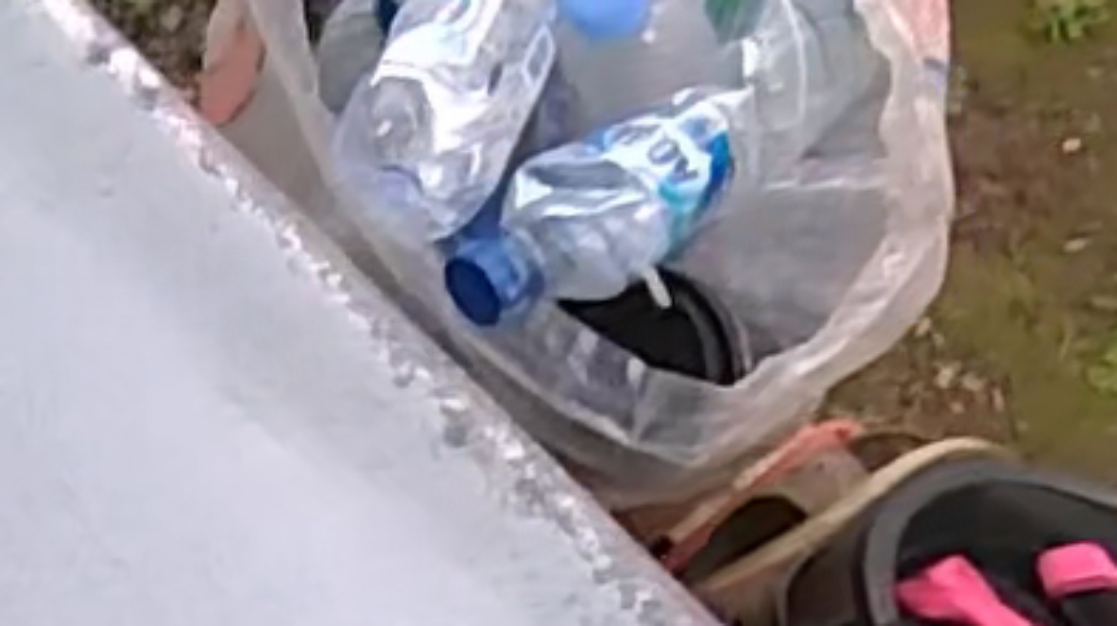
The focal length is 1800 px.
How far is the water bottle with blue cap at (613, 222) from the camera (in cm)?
68.9
